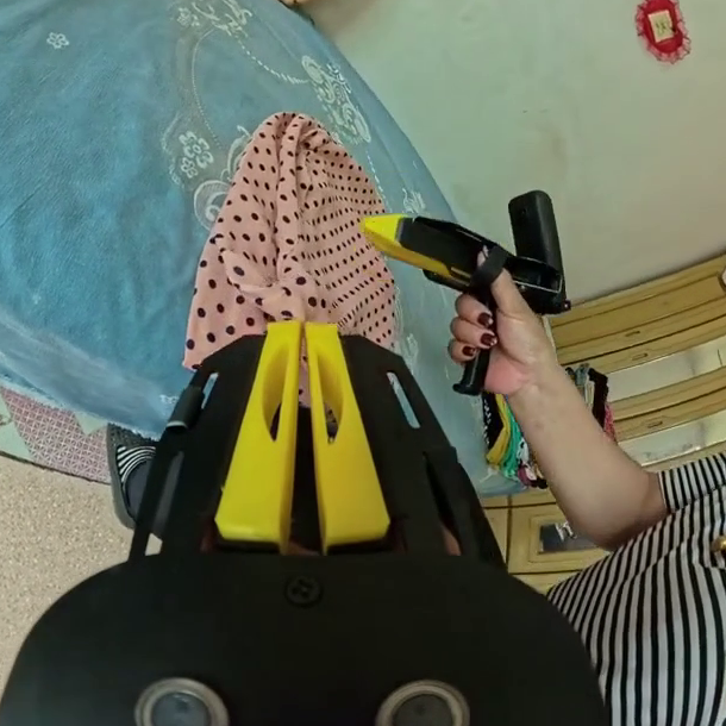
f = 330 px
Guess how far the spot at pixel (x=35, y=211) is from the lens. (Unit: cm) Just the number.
9.9

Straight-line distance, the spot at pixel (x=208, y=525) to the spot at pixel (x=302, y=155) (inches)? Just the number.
12.1

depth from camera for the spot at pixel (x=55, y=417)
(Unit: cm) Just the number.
38.7

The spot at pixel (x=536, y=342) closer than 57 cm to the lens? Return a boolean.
True

